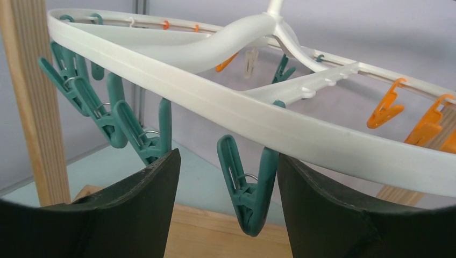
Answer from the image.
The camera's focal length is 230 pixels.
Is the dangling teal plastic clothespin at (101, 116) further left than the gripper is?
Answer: Yes
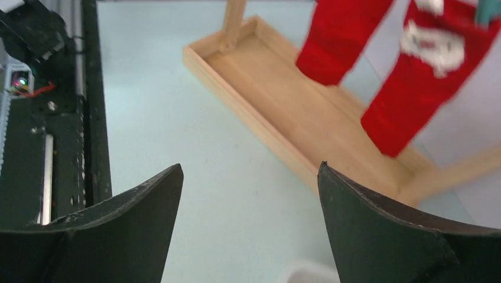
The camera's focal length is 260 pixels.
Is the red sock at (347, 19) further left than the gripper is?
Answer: No
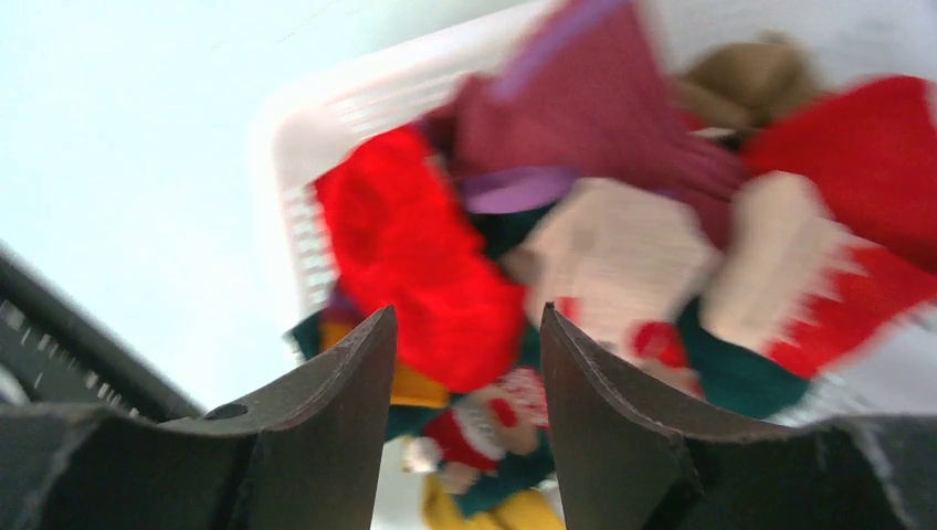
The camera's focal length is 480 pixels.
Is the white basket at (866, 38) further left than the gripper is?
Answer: No
